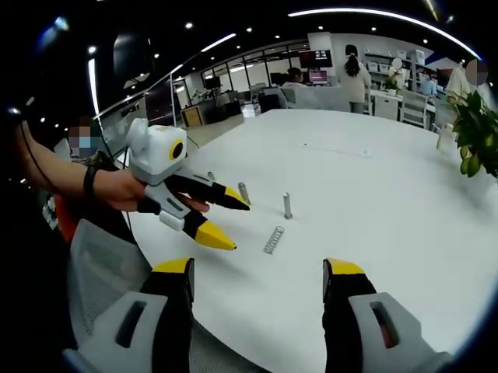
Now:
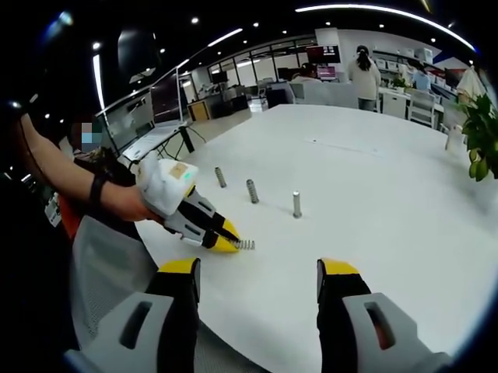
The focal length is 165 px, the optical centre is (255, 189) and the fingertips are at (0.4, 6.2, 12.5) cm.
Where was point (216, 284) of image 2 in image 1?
[211, 285]
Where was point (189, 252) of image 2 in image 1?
[183, 252]
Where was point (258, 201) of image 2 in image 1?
[250, 204]
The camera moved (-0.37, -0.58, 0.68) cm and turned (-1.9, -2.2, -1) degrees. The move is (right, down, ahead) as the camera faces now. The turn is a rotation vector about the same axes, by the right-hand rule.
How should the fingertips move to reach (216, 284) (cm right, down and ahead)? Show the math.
Match in image 1: (211, 285)
Lens distortion: too large to triangulate
Depth by eye ≈ 23.0 cm
Right of the camera ≈ -6.3 cm
Down from the camera ≈ 15.4 cm
Offset = (right, down, depth) - fingertips = (-6.3, 15.4, 23.0) - (0.4, 6.2, 12.5) = (-6.7, 9.2, 10.5) cm
Between the fingers? no
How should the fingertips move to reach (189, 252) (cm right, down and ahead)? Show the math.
Match in image 1: (183, 252)
Lens distortion: too large to triangulate
Depth by eye ≈ 28.9 cm
Right of the camera ≈ -13.0 cm
Down from the camera ≈ 12.4 cm
Offset = (right, down, depth) - fingertips = (-13.0, 12.4, 28.9) - (0.4, 6.2, 12.5) = (-13.4, 6.2, 16.4) cm
Between the fingers? no
